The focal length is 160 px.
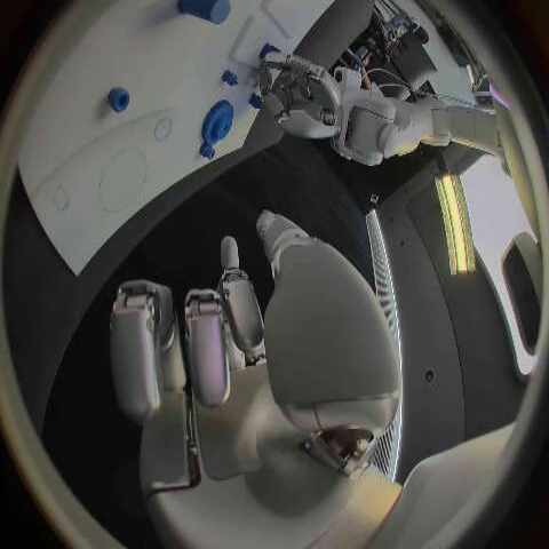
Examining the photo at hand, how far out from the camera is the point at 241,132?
11.78 inches

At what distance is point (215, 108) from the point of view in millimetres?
165

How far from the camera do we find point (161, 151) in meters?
0.14

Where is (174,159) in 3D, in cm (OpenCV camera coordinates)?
(-13.8, -13.3, 17.4)

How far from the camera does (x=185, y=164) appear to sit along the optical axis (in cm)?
20.7

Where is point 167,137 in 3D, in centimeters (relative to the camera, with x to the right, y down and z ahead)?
(-12.4, -13.2, 13.4)

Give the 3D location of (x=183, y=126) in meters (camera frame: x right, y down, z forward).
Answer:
(-0.111, -0.152, 0.145)

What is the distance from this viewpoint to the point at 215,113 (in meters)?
0.17

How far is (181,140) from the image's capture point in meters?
0.16

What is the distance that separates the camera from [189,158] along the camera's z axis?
8.07 inches

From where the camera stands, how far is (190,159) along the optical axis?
21.0cm

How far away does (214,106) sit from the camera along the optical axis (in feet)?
0.54
